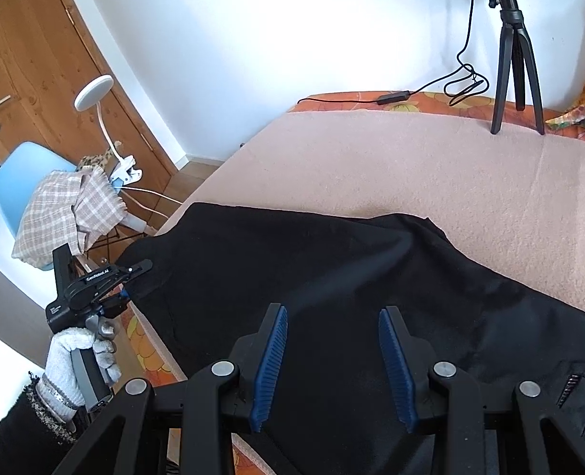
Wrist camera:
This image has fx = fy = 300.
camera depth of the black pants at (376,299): 24.9 cm
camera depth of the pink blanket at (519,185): 25.7 cm
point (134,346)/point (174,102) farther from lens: point (174,102)
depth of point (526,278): 19.6 cm
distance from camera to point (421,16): 35.8 cm
